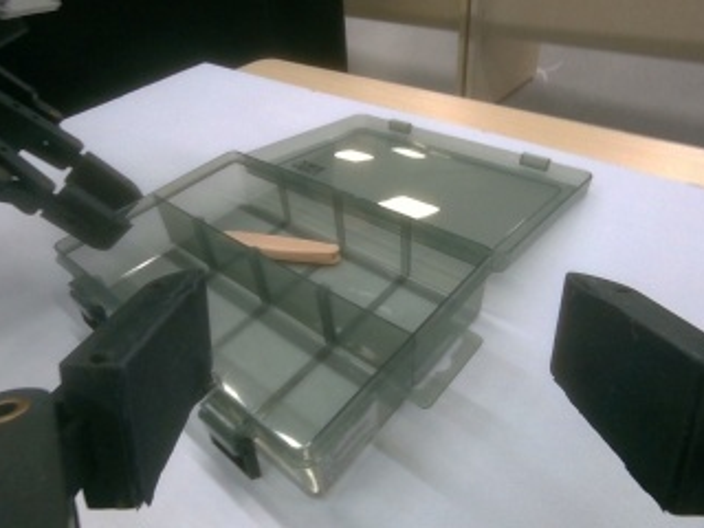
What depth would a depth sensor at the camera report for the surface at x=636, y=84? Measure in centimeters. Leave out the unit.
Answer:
189.0
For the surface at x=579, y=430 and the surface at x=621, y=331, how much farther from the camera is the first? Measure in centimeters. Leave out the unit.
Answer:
11.6
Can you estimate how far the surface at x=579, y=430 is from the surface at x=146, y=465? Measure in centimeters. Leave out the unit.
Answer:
18.3
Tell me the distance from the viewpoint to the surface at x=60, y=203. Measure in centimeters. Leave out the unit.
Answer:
24.3
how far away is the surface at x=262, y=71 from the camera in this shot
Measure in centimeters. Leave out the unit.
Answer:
61.9
